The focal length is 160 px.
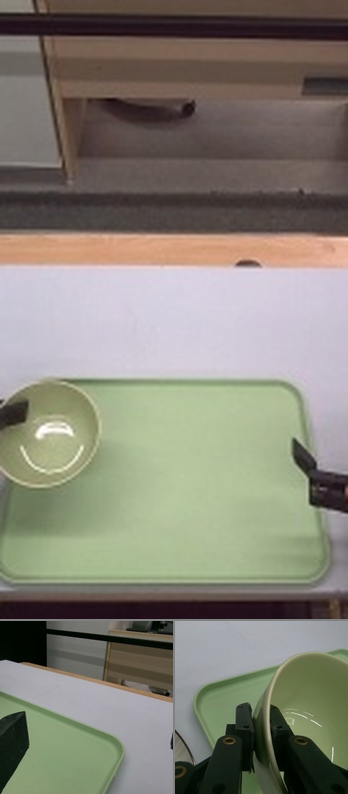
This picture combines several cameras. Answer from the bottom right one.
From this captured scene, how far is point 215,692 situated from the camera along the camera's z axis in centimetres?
20.0

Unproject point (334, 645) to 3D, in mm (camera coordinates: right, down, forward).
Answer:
(172, -147, 399)

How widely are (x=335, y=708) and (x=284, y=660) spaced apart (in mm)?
187

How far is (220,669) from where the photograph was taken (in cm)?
22.9

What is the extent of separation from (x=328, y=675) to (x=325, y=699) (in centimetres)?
2.3

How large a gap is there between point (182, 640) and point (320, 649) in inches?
11.29

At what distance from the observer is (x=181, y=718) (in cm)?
16.7

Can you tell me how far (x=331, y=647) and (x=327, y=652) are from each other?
0.180 ft

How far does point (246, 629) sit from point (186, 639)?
0.122 m

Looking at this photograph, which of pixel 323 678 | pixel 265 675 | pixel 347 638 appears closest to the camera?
pixel 323 678

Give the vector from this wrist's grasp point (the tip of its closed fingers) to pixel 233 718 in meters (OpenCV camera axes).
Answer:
(-0.028, 0.006, 0.077)

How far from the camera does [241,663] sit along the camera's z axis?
0.252m

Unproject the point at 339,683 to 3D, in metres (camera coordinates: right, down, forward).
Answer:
(0.055, -0.017, 0.119)

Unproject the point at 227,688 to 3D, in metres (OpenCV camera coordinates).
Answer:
(-0.047, -0.026, 0.212)

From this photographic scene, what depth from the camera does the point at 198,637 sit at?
248 mm

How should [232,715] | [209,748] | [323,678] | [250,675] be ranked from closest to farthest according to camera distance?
1. [323,678]
2. [209,748]
3. [232,715]
4. [250,675]

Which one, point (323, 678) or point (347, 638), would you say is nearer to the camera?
point (323, 678)

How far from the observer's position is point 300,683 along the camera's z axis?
11.6 centimetres

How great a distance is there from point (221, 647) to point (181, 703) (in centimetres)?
12.7

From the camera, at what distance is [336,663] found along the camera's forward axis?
0.353 feet

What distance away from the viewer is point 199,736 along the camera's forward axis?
0.541 ft

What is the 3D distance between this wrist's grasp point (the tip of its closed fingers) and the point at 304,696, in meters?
0.045

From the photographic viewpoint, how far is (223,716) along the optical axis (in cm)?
18.8

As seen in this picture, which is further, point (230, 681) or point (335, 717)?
point (230, 681)

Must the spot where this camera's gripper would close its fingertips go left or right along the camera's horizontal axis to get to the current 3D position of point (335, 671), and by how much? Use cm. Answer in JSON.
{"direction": "right", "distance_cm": 5.5}

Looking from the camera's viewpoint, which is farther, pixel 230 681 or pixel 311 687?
pixel 230 681

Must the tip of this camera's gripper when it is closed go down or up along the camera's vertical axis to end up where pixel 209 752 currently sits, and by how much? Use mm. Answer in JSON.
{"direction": "down", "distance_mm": 40}
